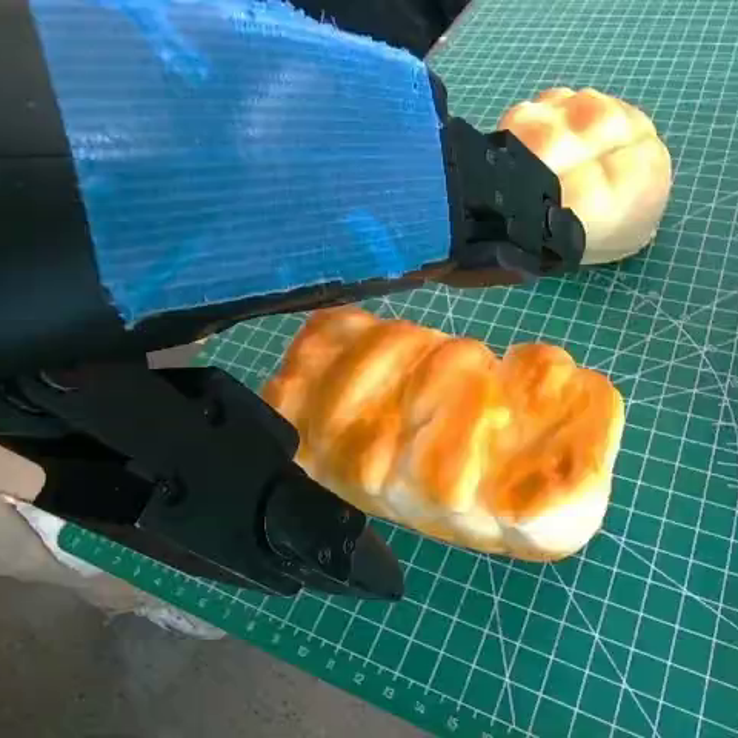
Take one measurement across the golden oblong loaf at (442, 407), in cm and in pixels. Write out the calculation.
Physical size ~ 5.7 cm
Edge pixels: (420, 532), (456, 337)
Size in pixels = sqrt((456 - 420)**2 + (532 - 337)**2) = 198 px
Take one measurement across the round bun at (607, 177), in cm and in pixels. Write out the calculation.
Physical size ~ 7.3 cm
Edge pixels: (553, 88), (648, 243)
Size in pixels = sqrt((648 - 553)**2 + (243 - 88)**2) = 182 px
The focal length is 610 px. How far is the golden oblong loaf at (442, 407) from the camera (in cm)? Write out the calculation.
Distance from the camera = focal length * physical size / size in pixels = 610 * 5.7 / 198 = 17.6 cm
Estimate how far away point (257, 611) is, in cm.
18.2
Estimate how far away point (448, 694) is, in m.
0.161
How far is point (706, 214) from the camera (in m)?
0.252
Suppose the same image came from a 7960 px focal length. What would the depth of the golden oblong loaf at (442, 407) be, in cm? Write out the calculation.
Distance from the camera = focal length * physical size / size in pixels = 7960 * 5.7 / 198 = 229.2 cm
